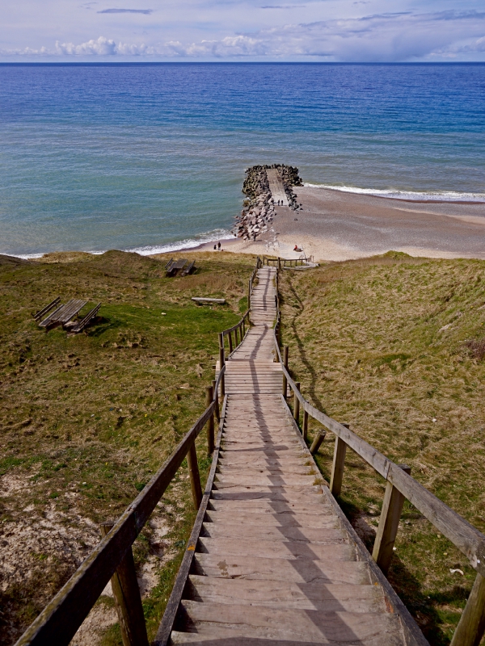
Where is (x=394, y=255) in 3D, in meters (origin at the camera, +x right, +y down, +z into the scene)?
(10.16, -4.50, 27.59)

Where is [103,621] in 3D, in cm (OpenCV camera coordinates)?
(-160, 344, 477)

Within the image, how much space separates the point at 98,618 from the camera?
4.82 metres

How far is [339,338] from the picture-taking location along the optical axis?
17.3 meters

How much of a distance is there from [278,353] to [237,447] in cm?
655

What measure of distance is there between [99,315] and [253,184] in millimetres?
44668

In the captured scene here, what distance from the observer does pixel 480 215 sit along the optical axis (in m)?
45.9

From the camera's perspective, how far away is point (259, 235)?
42.8 meters

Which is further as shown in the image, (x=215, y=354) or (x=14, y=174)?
(x=14, y=174)

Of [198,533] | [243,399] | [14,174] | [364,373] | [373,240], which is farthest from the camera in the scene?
[14,174]

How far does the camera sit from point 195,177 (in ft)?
201

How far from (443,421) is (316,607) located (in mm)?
6998

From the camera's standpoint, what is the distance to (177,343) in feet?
58.1

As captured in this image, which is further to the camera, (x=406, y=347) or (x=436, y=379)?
(x=406, y=347)

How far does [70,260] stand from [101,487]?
30.0 m

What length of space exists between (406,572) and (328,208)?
4816cm

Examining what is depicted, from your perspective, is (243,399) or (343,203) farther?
(343,203)

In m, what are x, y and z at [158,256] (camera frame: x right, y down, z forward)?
(-7.40, -5.90, 36.59)

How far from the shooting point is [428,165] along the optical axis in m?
66.1

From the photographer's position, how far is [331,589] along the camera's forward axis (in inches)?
144

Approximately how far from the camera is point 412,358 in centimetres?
1312

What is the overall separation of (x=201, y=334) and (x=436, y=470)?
12760mm

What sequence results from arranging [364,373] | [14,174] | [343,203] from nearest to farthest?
1. [364,373]
2. [343,203]
3. [14,174]
